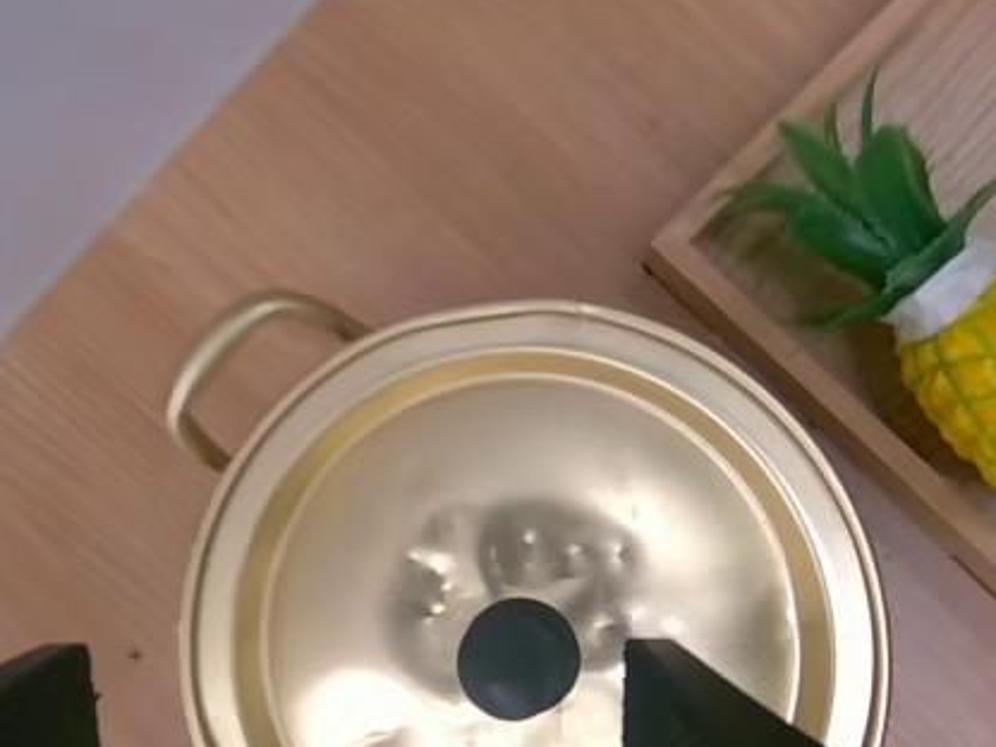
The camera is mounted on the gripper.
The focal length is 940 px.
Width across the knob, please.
0.024m
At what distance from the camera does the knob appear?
0.175m
